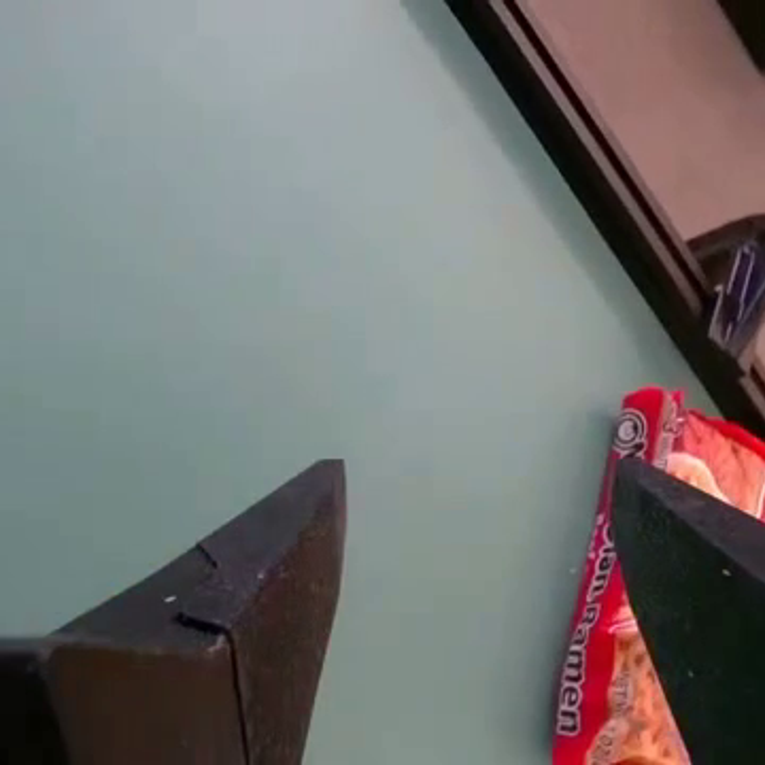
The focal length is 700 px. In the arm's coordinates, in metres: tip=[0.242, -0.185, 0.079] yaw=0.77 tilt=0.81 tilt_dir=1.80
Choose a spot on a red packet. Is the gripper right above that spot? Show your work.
Red packet: at (619, 676)
Going straight down, the gripper lands at: (312, 545)
Offset right in the image ≈ 0.092 m
Offset up in the image ≈ -0.035 m
Image right, in the arm's axes = (cos(yaw), sin(yaw)) = (cos(0.77), sin(0.77)) = (0.718, 0.696)
Image up, in the arm's axes = (-sin(yaw), cos(yaw)) = (-0.696, 0.718)
Move = offset right · image right + offset up · image up = 0.092 · (0.718, 0.696) + (-0.035) · (-0.696, 0.718) = (0.090, 0.039) m
Goal = tip + move = (0.242, -0.185) + (0.090, 0.039) = (0.332, -0.146) m
Distance to move = √(0.090² + 0.039²) = 0.098 m
Lined up (within 0.02 m)? 0.098 ≥ 0.02, so no
